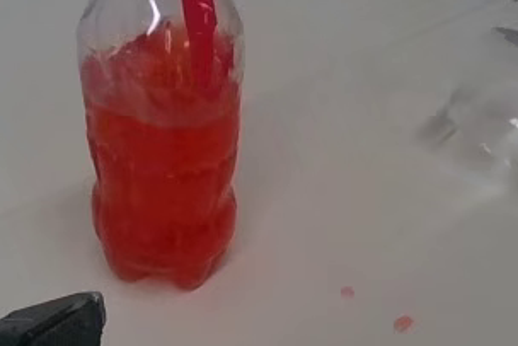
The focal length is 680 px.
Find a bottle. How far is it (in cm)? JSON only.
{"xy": [161, 26], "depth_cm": 20.9}
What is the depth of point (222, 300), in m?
0.28
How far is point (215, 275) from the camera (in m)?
0.28
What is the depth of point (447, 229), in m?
0.32
